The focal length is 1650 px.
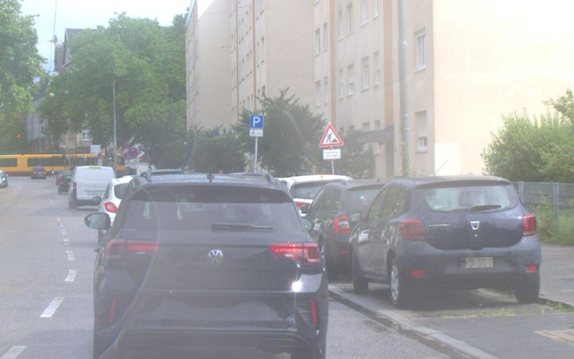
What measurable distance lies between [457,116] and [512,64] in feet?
8.10

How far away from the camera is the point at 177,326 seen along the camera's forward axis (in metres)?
11.5

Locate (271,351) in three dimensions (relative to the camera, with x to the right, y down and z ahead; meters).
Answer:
(-0.11, 1.20, 11.57)

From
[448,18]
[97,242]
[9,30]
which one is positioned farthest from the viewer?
[9,30]

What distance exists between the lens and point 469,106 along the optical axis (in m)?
54.0

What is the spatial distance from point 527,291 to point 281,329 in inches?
326

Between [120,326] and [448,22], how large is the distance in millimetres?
43317

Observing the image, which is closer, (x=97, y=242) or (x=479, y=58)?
(x=97, y=242)

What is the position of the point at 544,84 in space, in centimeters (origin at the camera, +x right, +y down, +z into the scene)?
(840, -308, 5421)

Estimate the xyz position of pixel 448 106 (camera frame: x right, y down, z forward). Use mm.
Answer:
(5275, -2360, 54148)

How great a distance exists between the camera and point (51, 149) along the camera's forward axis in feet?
37.9

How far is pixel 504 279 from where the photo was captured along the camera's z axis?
18.8m

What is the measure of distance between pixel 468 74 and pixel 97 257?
142 feet

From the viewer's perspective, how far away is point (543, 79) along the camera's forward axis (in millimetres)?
54222

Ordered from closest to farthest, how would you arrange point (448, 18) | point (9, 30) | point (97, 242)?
point (97, 242) < point (448, 18) < point (9, 30)

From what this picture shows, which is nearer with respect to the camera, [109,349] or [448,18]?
[109,349]

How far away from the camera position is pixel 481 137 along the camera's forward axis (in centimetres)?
5407

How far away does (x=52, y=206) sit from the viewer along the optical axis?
11.5 metres

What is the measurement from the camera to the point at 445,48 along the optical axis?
54072 mm

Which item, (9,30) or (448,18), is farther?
(9,30)

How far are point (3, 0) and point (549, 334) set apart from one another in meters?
49.7

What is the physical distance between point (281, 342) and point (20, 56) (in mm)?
50048

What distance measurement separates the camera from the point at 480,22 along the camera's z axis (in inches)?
2127
